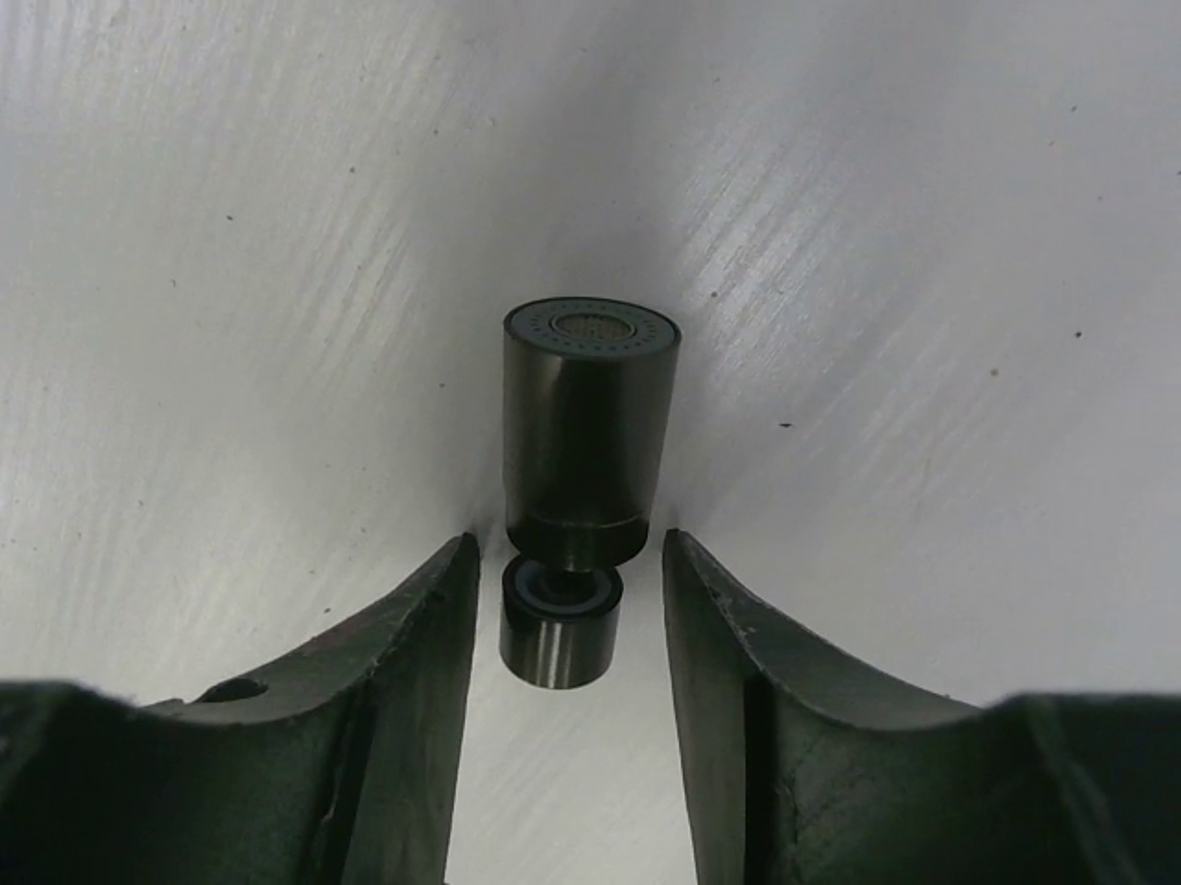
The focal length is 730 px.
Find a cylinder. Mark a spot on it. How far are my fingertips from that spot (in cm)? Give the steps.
Where the fingertips would meet: pixel (572, 546), depth ≈ 14.9 cm
Cylinder: pixel (587, 360), depth ≈ 10.7 cm
Ahead = object depth - fingertip depth = 10.7 - 14.9 = -4.2 cm
Right of the fingertips ≈ 0.3 cm
Down from the fingertips ≈ -3.3 cm
Total distance = sqrt(ahead^2 + right^2 + down^2) = sqrt((-4.2)^2 + 0.3^2 + (-3.3)^2) = 5.3 cm
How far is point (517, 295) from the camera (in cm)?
12.5
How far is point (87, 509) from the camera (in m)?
0.14
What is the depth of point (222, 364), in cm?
12.8
